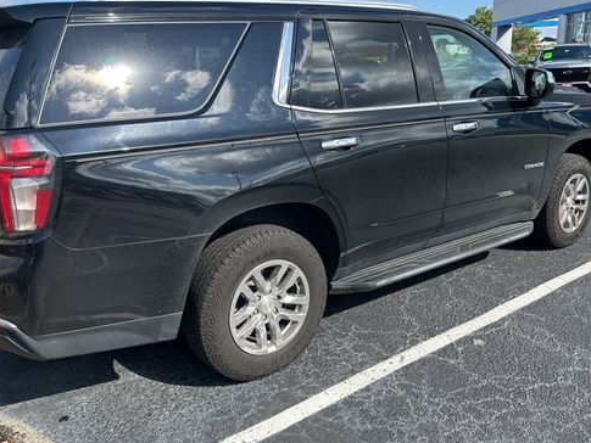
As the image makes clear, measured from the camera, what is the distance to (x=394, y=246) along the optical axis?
345 centimetres

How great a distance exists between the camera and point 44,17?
2318mm

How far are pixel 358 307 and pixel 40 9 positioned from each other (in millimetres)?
2544

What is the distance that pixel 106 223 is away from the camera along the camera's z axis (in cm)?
234

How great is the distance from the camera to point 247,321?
287 centimetres

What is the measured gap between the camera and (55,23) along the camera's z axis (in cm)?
232

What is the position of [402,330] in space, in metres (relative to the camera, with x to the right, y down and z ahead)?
(0.65, 0.66, 3.47)

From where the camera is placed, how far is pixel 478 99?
146 inches

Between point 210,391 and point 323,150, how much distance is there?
1.37m

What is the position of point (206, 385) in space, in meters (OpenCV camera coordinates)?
(-0.47, 0.86, 2.98)

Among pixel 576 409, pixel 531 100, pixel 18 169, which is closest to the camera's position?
pixel 18 169

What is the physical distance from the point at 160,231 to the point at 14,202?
587 mm

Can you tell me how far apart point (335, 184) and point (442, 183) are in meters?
0.89

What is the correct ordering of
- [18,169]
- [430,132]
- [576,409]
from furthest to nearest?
[430,132], [576,409], [18,169]

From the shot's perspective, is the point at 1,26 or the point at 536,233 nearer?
the point at 1,26

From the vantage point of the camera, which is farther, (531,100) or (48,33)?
(531,100)

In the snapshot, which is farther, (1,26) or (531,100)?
(531,100)

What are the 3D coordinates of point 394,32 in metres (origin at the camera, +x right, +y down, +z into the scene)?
(0.59, -1.13, 3.37)

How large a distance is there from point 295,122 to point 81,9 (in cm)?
110

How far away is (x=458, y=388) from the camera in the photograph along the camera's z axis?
2.87 meters

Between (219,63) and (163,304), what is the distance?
1160 mm

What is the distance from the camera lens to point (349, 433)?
256 cm

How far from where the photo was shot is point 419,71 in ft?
11.2
